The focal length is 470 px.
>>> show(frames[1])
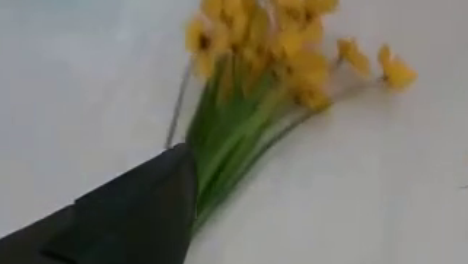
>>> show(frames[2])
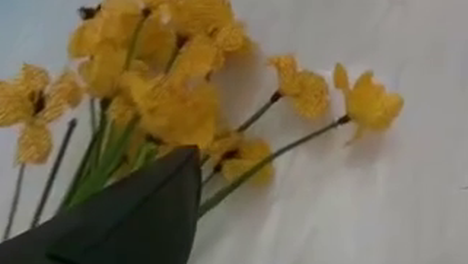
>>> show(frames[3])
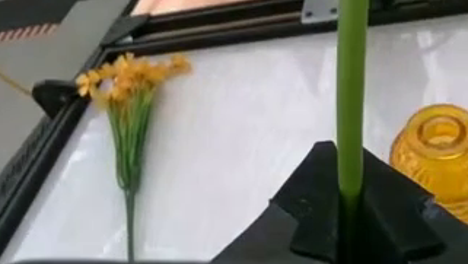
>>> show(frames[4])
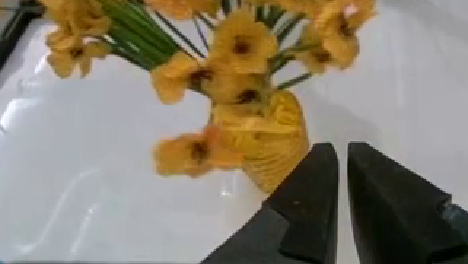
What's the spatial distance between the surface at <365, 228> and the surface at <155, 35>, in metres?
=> 0.219 m
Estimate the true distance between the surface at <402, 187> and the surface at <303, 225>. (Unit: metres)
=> 0.021 m
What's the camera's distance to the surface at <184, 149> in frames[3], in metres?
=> 0.516 m
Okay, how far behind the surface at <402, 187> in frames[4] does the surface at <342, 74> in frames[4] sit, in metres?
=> 0.405 m
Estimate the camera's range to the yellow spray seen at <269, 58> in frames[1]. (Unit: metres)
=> 0.268 m
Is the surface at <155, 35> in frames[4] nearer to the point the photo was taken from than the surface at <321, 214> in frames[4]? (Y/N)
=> N
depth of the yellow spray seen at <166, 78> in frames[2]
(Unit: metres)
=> 0.160 m
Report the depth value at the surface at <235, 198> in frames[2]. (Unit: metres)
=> 0.193 m
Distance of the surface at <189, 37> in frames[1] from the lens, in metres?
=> 0.250 m
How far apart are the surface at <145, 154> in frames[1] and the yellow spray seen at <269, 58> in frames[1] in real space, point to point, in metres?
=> 0.090 m
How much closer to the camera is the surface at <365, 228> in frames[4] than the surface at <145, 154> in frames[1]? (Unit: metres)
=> 0.194 m
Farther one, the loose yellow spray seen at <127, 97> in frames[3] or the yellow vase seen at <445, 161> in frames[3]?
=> The loose yellow spray
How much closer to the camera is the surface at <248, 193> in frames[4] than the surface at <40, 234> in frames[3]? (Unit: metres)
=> 0.073 m
